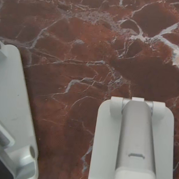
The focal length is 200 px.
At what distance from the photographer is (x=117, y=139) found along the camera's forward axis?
0.542 ft

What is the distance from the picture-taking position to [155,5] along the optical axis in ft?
0.684

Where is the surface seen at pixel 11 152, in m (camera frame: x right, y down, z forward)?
(-0.054, 0.042, 0.157)

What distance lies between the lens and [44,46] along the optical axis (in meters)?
0.211

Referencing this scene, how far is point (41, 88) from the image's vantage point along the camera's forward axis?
19.8 centimetres

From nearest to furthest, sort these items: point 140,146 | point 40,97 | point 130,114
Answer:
point 140,146 → point 130,114 → point 40,97

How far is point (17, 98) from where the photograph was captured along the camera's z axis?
0.612 feet

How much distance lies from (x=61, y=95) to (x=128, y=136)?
0.287ft

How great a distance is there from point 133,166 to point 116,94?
0.089 meters

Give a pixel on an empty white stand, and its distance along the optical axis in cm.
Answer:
(134, 138), 12.2 cm

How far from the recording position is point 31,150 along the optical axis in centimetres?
16.6

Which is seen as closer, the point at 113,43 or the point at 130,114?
the point at 130,114

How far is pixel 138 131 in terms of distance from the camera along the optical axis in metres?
0.127

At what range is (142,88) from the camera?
184 mm

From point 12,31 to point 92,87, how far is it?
104mm

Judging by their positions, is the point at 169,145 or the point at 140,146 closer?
the point at 140,146

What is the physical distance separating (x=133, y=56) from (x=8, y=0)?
0.153m

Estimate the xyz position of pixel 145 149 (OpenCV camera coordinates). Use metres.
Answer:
(0.033, 0.033, 0.115)
